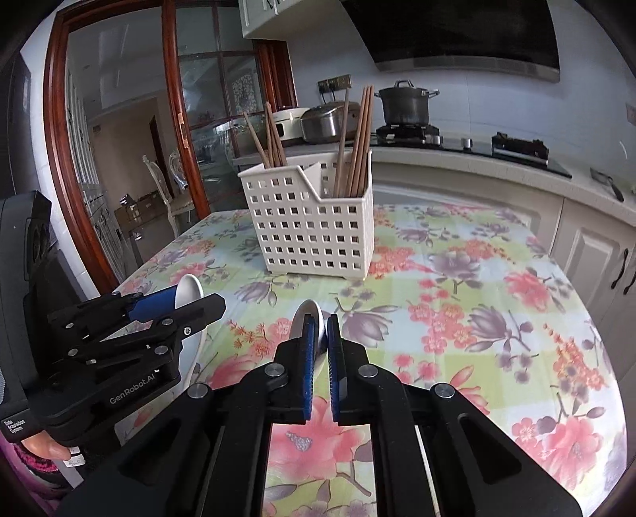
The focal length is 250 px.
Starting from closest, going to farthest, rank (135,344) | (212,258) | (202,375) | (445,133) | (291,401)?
(291,401) < (135,344) < (202,375) < (212,258) < (445,133)

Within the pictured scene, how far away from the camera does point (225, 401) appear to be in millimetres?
68

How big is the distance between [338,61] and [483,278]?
1.49 metres

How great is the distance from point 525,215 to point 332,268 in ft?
1.88

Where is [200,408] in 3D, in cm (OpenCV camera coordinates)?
(-3.6, 4.4, 5.8)

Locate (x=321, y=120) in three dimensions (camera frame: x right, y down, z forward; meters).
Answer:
(0.008, -0.674, 1.023)

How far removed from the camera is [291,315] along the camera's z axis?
0.27 metres

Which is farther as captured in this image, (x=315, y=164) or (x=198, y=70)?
(x=198, y=70)

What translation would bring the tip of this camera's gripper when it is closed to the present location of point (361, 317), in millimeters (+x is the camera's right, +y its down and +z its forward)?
(44, 21, 125)

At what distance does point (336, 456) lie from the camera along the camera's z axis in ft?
0.45

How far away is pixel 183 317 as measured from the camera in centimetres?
12.7

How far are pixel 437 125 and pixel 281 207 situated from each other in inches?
44.40

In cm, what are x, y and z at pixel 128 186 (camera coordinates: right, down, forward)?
(-425.6, -169.9, 404.6)

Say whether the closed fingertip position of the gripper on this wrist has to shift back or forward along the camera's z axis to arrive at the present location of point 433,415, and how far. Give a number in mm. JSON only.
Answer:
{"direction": "back", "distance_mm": 69}

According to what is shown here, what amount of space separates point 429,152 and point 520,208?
0.982ft

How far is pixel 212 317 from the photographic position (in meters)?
0.15

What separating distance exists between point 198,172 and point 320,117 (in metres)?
0.78

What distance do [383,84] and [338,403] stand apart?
1.44 metres

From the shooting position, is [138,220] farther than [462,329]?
Yes

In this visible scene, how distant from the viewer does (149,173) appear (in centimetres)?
435.4

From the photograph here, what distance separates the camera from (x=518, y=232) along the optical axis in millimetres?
351

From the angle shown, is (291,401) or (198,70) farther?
(198,70)

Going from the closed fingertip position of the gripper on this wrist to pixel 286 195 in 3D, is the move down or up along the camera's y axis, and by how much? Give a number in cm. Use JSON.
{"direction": "up", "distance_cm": 11.2}

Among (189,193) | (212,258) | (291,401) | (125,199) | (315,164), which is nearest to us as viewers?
(291,401)

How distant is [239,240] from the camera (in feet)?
1.55

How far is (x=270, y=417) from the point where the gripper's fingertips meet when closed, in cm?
6.9

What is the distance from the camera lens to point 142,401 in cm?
7.2
